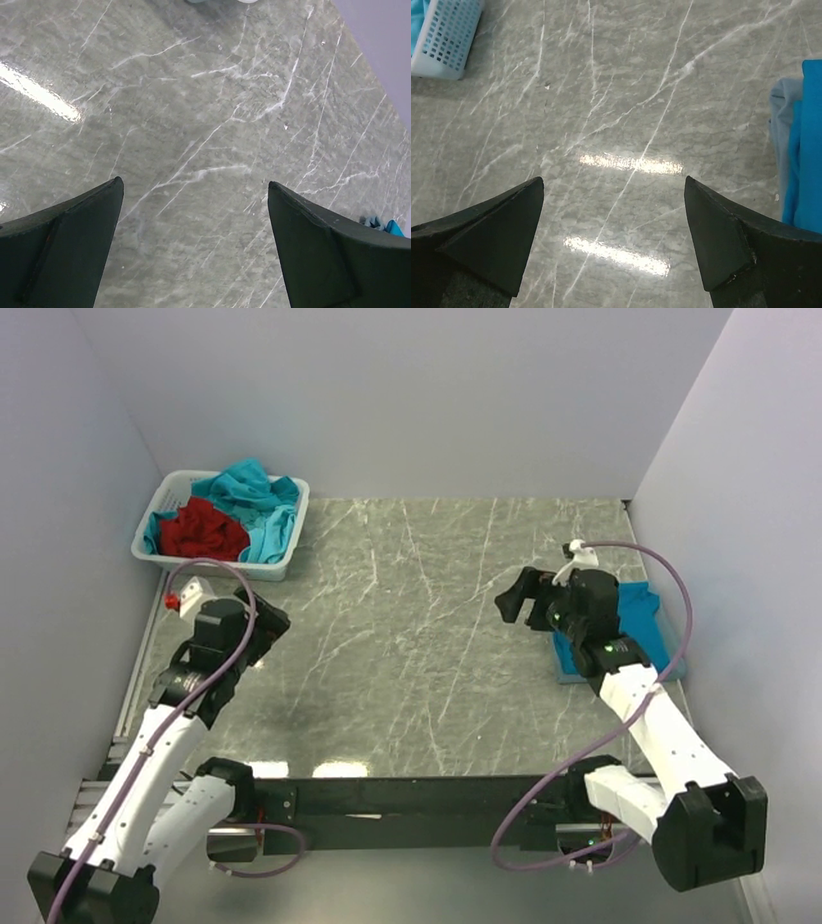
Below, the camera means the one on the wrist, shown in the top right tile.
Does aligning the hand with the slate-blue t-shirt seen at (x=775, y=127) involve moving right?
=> yep
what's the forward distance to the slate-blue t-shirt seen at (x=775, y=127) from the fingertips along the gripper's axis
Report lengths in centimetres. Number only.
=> 10.3
